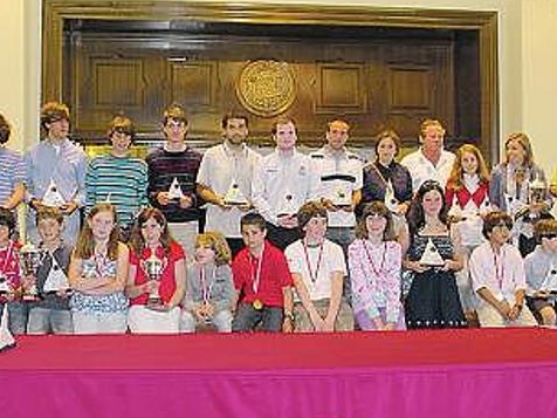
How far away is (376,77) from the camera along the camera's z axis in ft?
34.4

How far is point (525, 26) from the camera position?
9475 mm

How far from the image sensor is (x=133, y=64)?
10072 millimetres

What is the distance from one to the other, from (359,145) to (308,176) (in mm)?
3779

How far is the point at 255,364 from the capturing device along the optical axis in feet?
12.1

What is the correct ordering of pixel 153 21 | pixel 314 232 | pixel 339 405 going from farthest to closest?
1. pixel 153 21
2. pixel 314 232
3. pixel 339 405

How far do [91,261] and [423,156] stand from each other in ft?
10.0

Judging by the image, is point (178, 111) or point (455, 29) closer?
point (178, 111)

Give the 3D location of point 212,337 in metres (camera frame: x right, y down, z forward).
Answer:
(-0.33, 0.65, 4.41)

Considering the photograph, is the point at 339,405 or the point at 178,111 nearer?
the point at 339,405

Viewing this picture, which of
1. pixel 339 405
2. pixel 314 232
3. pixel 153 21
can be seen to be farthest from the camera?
pixel 153 21

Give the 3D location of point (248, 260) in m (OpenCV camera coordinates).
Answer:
(-0.20, 0.35, 5.91)

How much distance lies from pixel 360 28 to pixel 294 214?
4.15m

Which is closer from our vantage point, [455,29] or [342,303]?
[342,303]

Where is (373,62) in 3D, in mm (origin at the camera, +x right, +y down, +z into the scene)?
(1145, -1758, 10503)

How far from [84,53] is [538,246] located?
228 inches

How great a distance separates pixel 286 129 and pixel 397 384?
3.36 meters

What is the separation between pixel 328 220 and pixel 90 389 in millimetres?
3346

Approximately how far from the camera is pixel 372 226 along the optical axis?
19.7ft

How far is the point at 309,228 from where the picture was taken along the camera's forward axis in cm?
595

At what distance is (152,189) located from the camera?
662 cm

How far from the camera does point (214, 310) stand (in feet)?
19.0

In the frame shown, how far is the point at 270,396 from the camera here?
3620 millimetres
